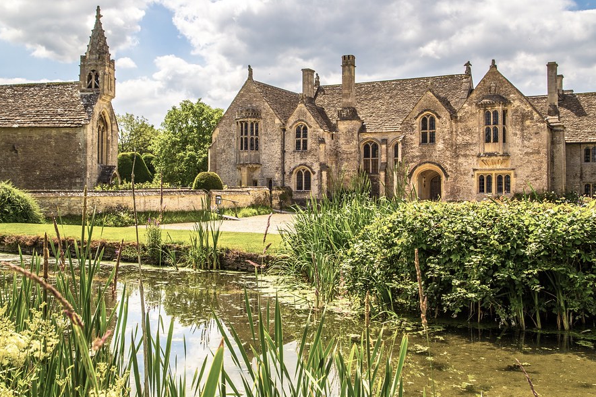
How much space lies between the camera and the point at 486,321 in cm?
884

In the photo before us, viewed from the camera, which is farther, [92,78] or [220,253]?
[92,78]

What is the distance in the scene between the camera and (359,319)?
8.93m

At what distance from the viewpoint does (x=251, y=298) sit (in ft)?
32.9

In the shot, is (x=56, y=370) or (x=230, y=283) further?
(x=230, y=283)

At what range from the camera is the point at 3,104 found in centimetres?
3375

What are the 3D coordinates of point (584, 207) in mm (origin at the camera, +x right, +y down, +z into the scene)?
(4562, 138, 9196)

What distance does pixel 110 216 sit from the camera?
2323cm

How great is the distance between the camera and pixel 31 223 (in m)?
20.7

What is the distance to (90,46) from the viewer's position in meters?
33.8

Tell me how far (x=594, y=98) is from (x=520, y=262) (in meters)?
35.6

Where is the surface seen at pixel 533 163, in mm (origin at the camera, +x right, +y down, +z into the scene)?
(13223, -1974, 32256)

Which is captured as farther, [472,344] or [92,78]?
[92,78]

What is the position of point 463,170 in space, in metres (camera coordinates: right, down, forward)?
(9.82, -1.69, 34.01)

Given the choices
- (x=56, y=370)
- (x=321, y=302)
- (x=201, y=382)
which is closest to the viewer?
(x=56, y=370)

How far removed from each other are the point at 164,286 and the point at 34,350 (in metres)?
8.36

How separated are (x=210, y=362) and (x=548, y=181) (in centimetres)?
3025

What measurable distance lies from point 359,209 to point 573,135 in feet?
97.4

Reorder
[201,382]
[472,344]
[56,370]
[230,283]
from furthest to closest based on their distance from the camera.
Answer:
[230,283]
[472,344]
[201,382]
[56,370]

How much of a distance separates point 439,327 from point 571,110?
34.8 meters

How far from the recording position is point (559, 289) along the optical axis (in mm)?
8177

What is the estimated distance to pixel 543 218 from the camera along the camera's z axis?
8506 mm

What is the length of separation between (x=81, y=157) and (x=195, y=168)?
20.8 metres
